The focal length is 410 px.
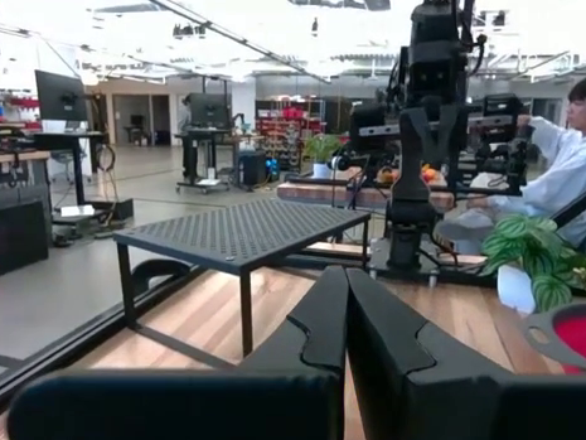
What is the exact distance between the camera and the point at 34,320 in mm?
2563

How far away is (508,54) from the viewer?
4.105 metres

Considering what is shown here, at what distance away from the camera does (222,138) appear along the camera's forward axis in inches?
192.39

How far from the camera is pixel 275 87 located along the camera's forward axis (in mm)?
4879

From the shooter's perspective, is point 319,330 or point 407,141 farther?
point 407,141

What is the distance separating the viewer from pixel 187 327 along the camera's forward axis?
1.896 ft

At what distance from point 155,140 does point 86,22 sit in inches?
59.81

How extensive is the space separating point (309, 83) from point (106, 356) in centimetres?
464.6

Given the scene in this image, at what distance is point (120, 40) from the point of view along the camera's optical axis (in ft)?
16.033

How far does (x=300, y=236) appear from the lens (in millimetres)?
527

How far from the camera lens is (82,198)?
14.178ft

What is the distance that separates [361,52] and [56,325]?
3866 mm

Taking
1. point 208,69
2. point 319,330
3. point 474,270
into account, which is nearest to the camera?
point 319,330

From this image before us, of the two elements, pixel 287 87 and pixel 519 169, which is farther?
pixel 287 87

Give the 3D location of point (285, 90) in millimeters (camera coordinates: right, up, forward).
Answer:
(-87, 1542, 4867)

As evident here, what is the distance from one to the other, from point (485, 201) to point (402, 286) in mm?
1336

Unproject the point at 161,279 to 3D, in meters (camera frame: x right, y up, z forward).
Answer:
(-0.223, -0.101, 0.704)
